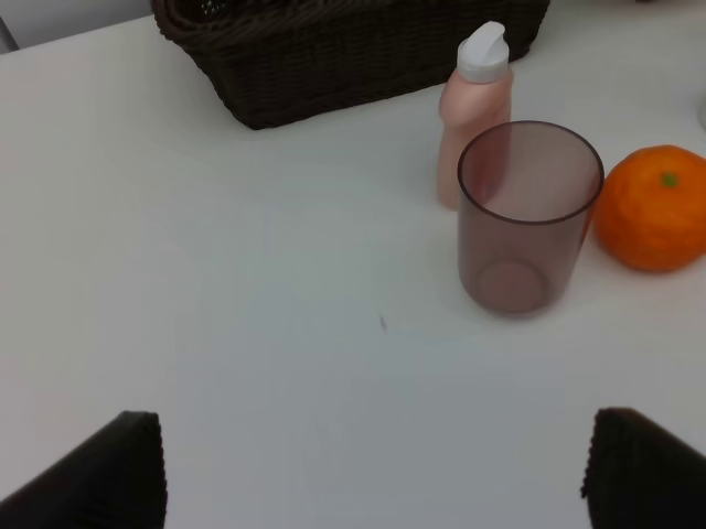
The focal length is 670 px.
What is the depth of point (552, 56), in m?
0.533
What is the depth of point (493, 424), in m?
0.363
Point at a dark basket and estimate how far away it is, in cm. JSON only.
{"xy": [353, 56], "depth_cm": 47.7}
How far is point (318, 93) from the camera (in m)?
0.494
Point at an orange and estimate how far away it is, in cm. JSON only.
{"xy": [653, 208], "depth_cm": 38.2}
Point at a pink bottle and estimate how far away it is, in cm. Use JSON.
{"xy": [474, 110], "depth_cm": 38.8}
